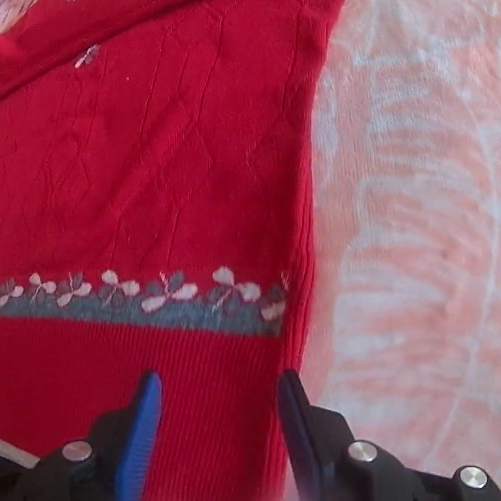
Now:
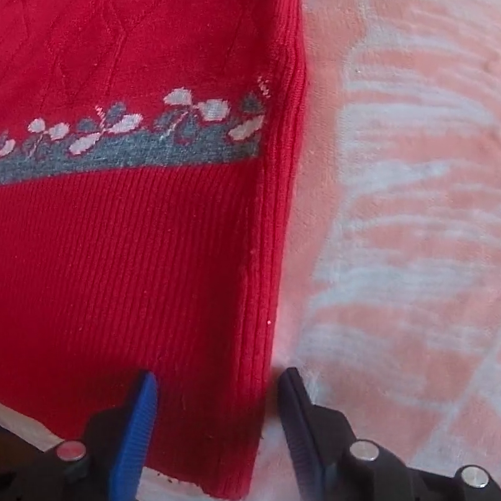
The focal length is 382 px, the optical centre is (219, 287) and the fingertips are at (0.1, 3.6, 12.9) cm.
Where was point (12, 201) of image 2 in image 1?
[92, 337]
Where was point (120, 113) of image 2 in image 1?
[180, 282]
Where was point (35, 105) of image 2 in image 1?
[105, 258]
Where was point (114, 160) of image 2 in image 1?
[179, 321]
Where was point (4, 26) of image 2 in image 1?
[62, 165]
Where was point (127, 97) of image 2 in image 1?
[184, 269]
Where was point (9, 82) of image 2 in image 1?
[78, 229]
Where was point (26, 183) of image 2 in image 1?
[105, 325]
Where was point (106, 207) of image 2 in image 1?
[174, 356]
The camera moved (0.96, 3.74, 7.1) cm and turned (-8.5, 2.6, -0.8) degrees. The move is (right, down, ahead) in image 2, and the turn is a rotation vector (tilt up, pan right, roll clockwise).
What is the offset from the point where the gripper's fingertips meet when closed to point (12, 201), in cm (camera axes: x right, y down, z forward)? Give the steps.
In image 1: (92, 337)
Lens distortion: too large to triangulate
Depth by eye ≈ 16.3 cm
Right of the camera ≈ -10.1 cm
Down from the camera ≈ -4.2 cm
From the fingertips = (right, down, depth) − fingertips = (-10.1, -4.2, 16.3) − (0.1, 3.6, 12.9) = (-10.2, -7.8, 3.4) cm
Is that point where the fingertips would close? no
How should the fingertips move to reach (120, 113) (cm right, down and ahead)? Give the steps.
In image 1: (180, 282)
Lens distortion: too large to triangulate
Depth by eye ≈ 14.3 cm
Right of the camera ≈ -4.1 cm
Down from the camera ≈ -7.2 cm
From the fingertips = (right, down, depth) − fingertips = (-4.1, -7.2, 14.3) − (0.1, 3.6, 12.9) = (-4.2, -10.8, 1.4) cm
Is that point where the fingertips would close? no
